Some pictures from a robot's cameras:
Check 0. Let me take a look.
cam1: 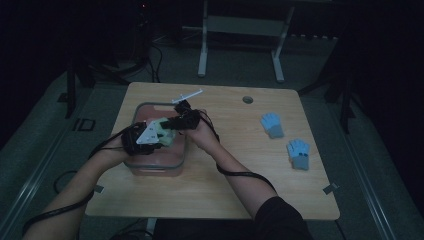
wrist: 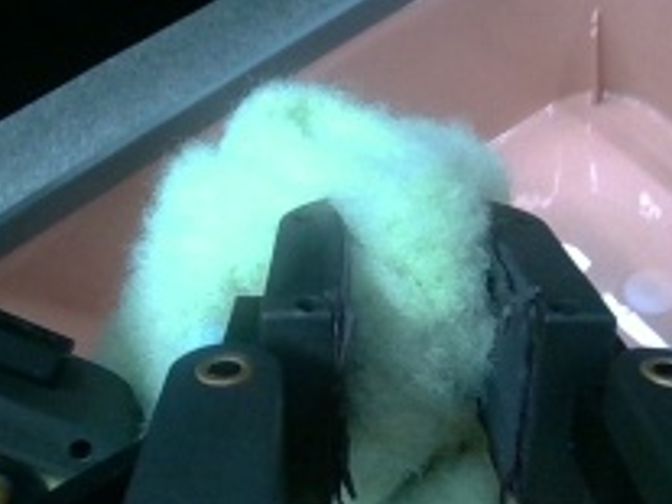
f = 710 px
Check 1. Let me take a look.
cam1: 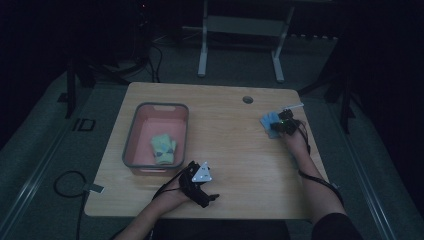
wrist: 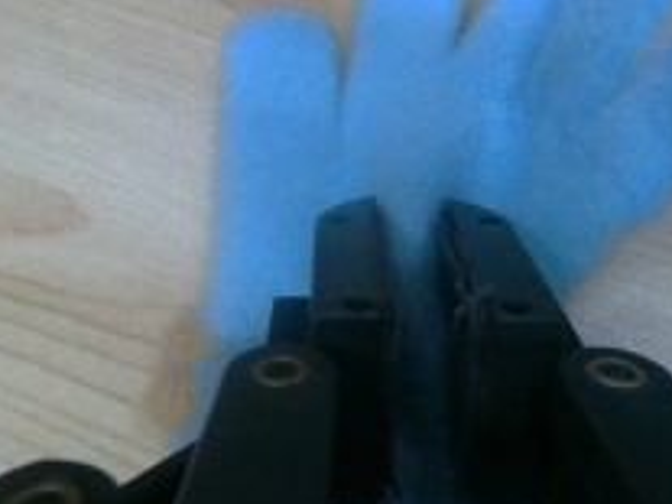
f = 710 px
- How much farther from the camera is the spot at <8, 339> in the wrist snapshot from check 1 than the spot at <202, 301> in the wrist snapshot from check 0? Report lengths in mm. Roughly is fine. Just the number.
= 25
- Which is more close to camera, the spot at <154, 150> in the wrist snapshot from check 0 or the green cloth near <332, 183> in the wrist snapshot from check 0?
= green cloth near <332, 183> in the wrist snapshot from check 0
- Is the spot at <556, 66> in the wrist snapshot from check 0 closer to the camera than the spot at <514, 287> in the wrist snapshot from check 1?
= no
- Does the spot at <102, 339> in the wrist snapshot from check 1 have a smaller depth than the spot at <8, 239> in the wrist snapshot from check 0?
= yes
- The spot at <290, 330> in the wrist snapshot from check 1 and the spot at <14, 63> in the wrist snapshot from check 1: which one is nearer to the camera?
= spot at <290, 330> in the wrist snapshot from check 1
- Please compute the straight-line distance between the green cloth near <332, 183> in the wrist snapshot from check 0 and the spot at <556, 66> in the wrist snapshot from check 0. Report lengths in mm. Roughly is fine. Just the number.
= 193
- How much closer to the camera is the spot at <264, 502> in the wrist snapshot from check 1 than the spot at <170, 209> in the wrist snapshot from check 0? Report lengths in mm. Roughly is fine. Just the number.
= 42
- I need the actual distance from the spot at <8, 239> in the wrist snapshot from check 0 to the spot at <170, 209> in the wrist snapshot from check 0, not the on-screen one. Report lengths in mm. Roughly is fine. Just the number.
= 137
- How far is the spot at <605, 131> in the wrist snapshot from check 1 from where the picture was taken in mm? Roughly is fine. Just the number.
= 101
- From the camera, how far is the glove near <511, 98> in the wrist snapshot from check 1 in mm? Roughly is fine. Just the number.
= 105
